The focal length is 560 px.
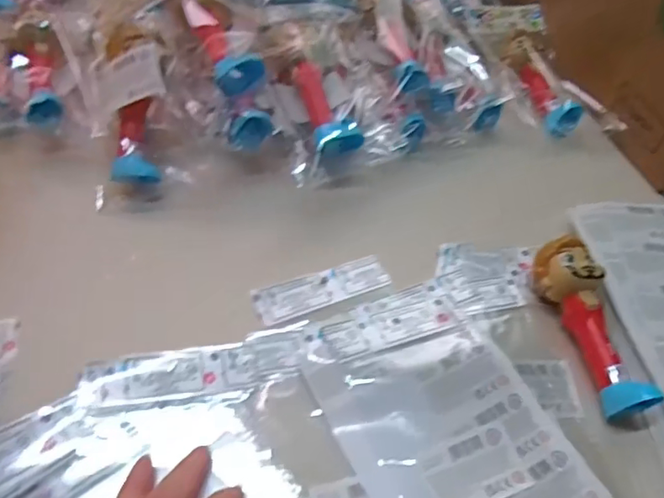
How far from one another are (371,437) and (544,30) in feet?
1.557

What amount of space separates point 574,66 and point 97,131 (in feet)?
1.486

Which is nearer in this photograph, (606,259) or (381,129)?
(606,259)

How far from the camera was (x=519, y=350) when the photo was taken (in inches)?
15.01

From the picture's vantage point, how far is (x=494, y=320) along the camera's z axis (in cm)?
39.2

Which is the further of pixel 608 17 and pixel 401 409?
pixel 608 17

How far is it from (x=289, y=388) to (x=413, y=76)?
10.93 inches

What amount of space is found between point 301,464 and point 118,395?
0.113 m

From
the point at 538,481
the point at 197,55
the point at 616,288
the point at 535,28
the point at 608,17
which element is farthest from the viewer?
the point at 535,28

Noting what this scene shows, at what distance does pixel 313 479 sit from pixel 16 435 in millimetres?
163

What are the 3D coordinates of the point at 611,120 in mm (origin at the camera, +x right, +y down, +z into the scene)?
(262, -120, 525)

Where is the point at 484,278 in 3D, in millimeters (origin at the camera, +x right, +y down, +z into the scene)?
(114, 22, 419)

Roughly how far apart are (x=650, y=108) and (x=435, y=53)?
0.190 m

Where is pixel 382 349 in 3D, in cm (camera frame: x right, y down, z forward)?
(3.3, 6.5, 36.2)

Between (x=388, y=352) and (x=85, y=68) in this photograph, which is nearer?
(x=388, y=352)

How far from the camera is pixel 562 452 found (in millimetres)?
336

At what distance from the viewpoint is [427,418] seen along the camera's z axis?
342 mm

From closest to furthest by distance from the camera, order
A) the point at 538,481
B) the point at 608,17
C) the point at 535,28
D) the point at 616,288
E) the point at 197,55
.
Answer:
the point at 538,481 < the point at 616,288 < the point at 197,55 < the point at 608,17 < the point at 535,28

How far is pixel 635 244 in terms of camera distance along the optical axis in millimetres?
424

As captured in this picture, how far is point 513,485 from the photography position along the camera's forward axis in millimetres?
321

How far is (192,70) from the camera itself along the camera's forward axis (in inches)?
17.72

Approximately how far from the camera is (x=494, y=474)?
325 millimetres

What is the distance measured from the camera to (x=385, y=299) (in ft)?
1.308
